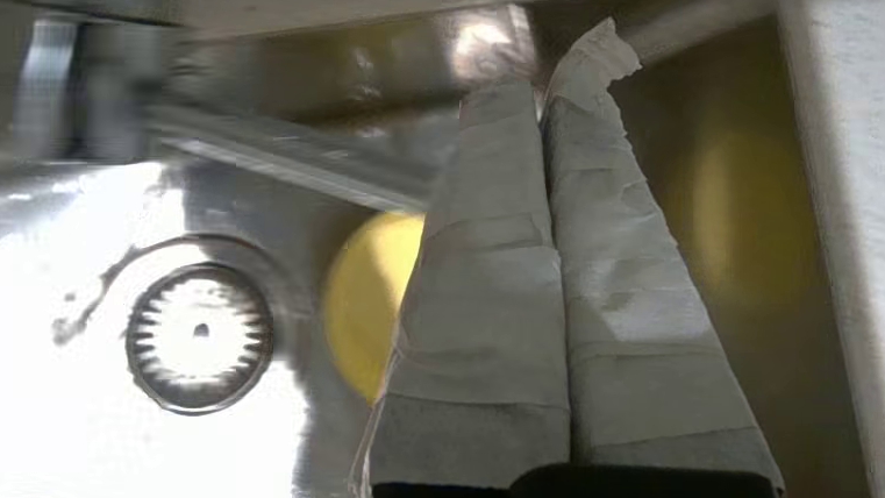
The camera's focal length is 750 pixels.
(1) Measure the width of the drain seen at (198,336) from the image. I need it in mm. Leave out the unit.
Solution: 82
